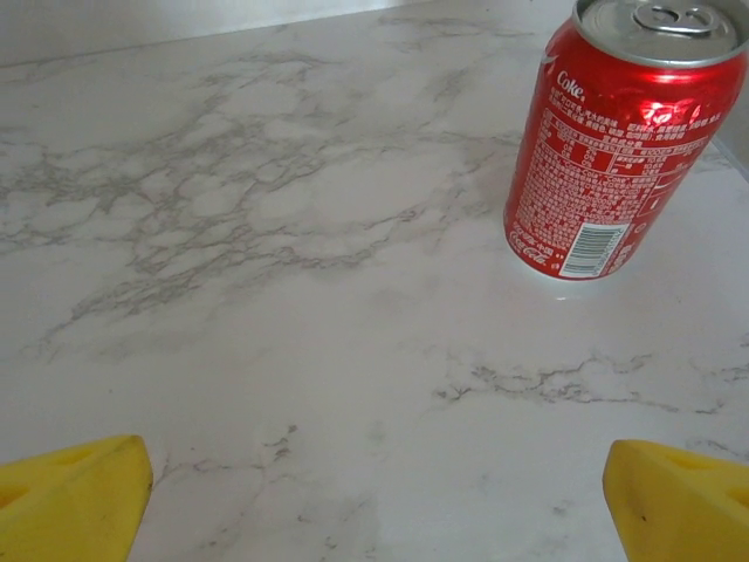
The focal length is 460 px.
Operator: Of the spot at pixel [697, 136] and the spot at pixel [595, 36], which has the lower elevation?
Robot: spot at pixel [697, 136]
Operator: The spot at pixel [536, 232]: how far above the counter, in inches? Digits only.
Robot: 1.2
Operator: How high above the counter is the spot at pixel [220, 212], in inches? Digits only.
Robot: 0.0
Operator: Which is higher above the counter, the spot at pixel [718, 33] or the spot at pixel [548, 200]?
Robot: spot at pixel [718, 33]
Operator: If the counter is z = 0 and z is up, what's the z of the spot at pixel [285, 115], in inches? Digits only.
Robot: 0.0
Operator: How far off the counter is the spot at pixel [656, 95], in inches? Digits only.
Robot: 4.2
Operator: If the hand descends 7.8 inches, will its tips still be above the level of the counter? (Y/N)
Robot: N.
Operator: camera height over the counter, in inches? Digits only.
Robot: 7.8
